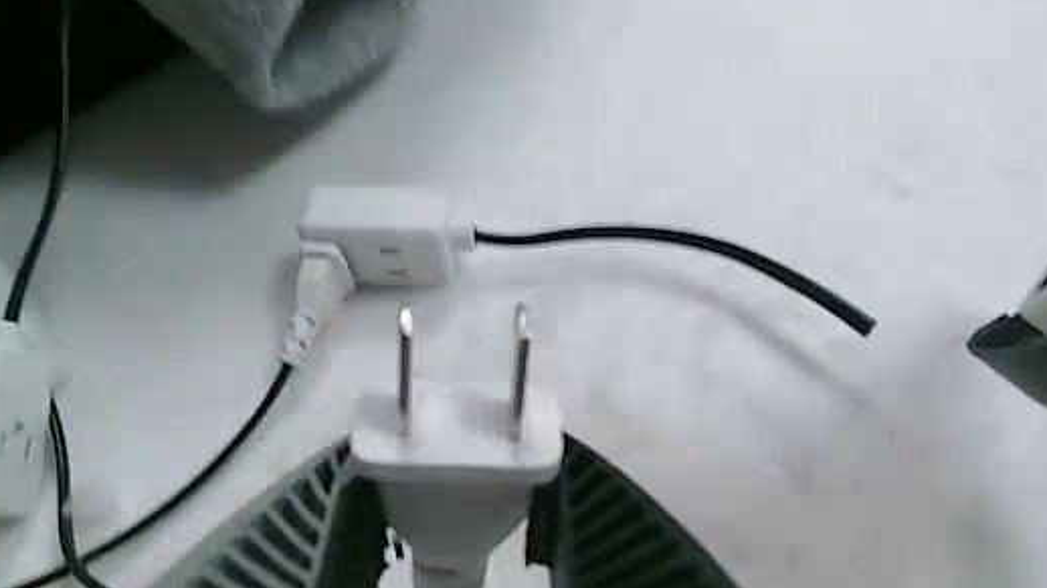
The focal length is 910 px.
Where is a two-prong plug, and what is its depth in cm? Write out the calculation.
Pixel: (457, 455)
Edges: (381, 487), (561, 427)
Apparent size = sqrt((561 - 381)^2 + (487 - 427)^2) = 190 px
Actual size ≈ 2.4 cm
Distance from the camera = focal length * actual size / apparent size = 910 * 2.4 / 190 = 11.5 cm
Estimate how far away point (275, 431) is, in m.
0.25
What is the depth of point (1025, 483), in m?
0.21
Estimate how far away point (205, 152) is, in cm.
32.5
